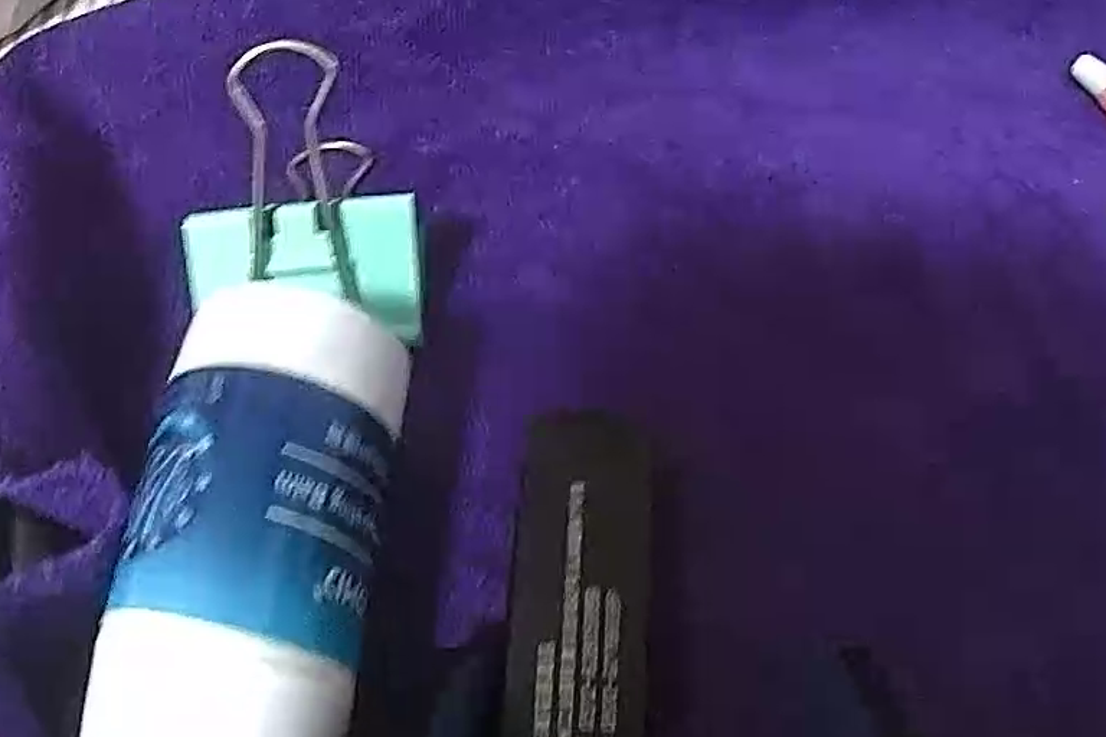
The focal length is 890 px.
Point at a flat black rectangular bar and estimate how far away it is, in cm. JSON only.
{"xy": [583, 672], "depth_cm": 11.9}
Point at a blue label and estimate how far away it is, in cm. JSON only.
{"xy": [238, 557], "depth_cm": 9.6}
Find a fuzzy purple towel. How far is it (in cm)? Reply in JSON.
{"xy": [735, 140], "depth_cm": 18.3}
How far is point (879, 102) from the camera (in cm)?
19.6
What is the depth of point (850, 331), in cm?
16.3
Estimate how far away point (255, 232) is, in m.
0.13
